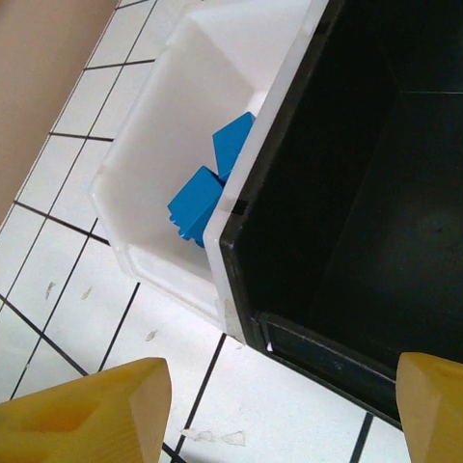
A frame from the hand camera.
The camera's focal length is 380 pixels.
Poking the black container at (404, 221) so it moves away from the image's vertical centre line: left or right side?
left
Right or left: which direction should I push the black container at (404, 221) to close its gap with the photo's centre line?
left
